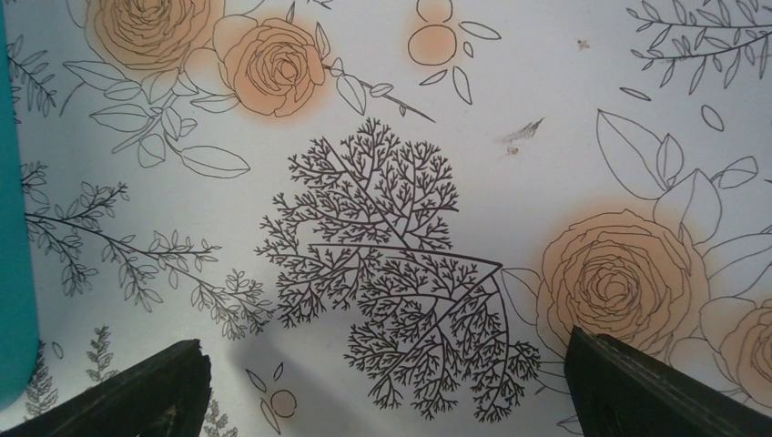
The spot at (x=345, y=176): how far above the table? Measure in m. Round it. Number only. 0.00
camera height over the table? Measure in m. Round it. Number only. 0.10
